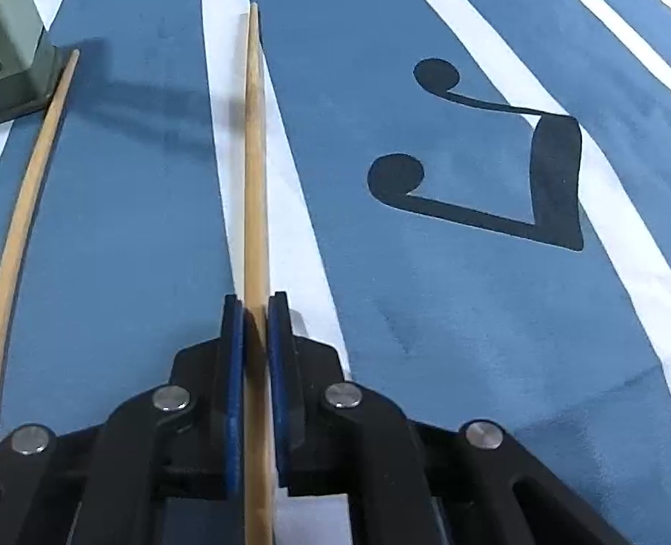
What's the z-distance of the spot at column 441, row 126 from the camera?
Close to 177 mm.
So how far away from us is the spot at column 556, row 128 in this picture?
Somewhere near 180 mm.
Please estimate how far the spot at column 185, row 483 lies from the spot at column 495, row 410.
About 90 mm.
how far the spot at column 420, row 252 from the spot at column 441, row 126
About 62 mm, straight-line.
Ranking the spot at column 569, row 232 and the spot at column 495, row 410 by distance from the camera, which comes out farther?
The spot at column 569, row 232 is further away.
